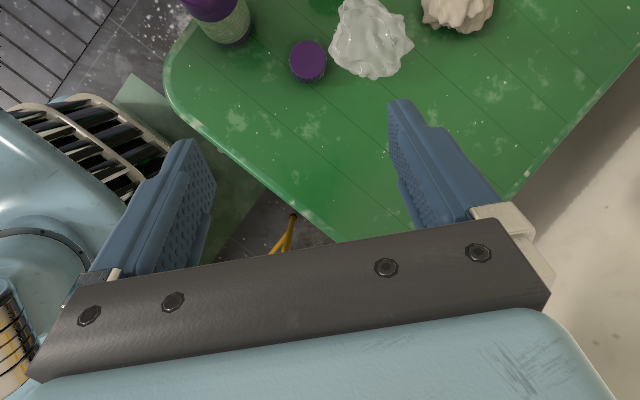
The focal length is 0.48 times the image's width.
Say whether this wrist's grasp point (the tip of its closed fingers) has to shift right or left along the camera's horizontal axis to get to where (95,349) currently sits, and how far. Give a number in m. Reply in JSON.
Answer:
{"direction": "left", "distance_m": 0.030}

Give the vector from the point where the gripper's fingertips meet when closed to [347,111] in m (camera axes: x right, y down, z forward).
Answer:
(0.042, -0.073, 0.203)

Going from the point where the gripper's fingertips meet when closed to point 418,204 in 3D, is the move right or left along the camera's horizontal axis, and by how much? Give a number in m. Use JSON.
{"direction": "right", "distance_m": 0.047}

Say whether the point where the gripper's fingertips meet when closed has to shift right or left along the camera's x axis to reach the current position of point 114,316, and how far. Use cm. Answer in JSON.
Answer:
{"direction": "left", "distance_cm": 3.0}

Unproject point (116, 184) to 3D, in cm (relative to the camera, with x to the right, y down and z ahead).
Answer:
(-42.4, -3.2, 66.4)

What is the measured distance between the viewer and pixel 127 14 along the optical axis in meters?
0.894

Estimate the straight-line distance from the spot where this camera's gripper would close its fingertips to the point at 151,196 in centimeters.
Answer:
6.6

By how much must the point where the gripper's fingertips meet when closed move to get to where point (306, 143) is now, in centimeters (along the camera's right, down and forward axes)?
(-0.4, -3.8, 20.6)

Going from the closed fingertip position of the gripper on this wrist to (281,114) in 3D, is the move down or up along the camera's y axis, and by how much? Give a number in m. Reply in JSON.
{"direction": "up", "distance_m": 0.069}

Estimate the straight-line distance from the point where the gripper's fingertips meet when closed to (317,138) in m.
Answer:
0.210

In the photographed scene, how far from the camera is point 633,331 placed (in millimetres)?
284

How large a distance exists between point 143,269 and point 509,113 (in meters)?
0.394

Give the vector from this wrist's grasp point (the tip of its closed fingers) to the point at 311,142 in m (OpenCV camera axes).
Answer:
(0.002, -0.039, 0.206)

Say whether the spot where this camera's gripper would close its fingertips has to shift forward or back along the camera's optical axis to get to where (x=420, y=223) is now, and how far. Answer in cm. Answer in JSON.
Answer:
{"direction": "back", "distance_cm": 3.8}

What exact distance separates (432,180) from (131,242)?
0.300 ft

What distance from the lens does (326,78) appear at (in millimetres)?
349

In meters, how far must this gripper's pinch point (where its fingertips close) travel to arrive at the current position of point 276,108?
0.218

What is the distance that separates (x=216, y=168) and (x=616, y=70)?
0.872 m

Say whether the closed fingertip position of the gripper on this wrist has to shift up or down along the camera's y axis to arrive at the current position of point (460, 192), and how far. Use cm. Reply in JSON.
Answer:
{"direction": "down", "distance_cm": 2.4}

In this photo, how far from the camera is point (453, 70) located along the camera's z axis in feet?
1.154
